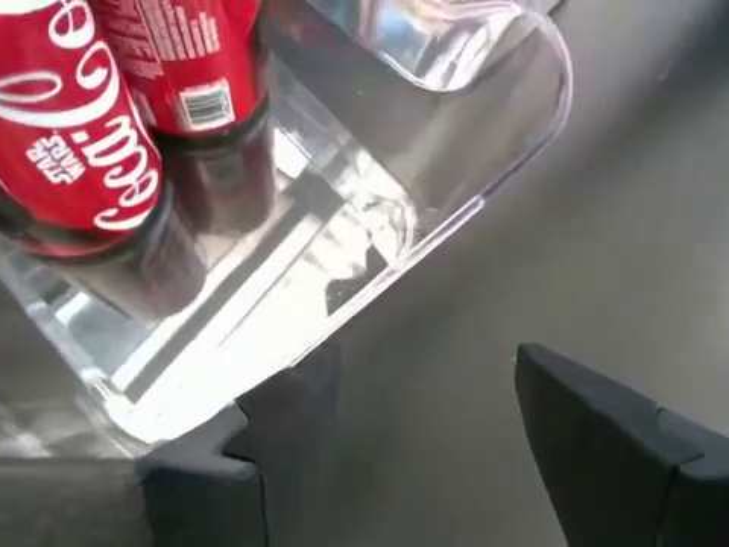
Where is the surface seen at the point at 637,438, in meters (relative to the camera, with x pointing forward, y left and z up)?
(0.062, -0.036, -0.021)

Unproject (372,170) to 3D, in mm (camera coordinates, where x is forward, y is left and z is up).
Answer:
(190, -3, 39)

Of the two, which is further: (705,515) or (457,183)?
(457,183)

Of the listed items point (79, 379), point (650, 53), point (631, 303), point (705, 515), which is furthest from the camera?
point (650, 53)

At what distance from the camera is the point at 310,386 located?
0.261 feet

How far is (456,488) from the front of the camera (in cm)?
18.7

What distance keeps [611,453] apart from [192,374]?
0.431 feet

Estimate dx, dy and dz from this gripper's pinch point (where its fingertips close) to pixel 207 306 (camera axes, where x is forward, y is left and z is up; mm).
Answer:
(58, 67, 9)

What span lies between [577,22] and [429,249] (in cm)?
17.7

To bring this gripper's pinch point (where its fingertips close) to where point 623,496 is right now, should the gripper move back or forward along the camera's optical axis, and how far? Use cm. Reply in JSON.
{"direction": "back", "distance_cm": 4.5}

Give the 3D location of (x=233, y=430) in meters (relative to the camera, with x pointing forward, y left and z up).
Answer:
(0.065, 0.017, -0.021)

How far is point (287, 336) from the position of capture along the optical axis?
16.9 cm

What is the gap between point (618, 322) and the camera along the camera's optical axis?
0.714ft

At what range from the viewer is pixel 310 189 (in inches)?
7.21

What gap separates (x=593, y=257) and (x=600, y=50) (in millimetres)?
125

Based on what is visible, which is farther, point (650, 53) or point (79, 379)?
point (650, 53)

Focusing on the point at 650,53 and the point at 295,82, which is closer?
the point at 295,82

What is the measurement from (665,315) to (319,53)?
0.194m

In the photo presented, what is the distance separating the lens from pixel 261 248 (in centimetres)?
17.5

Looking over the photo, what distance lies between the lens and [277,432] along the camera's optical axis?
0.213 feet

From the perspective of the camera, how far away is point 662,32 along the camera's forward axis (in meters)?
0.277

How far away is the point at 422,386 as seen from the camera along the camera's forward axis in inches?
7.79

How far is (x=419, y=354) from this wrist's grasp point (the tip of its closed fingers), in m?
0.094

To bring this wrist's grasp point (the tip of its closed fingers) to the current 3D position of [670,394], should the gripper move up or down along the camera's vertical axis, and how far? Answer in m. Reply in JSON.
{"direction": "down", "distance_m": 0.033}

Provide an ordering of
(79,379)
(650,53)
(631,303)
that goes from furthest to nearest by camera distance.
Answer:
(650,53) > (631,303) > (79,379)

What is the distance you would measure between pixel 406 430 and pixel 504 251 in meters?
0.090

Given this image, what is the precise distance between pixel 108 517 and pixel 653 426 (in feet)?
0.215
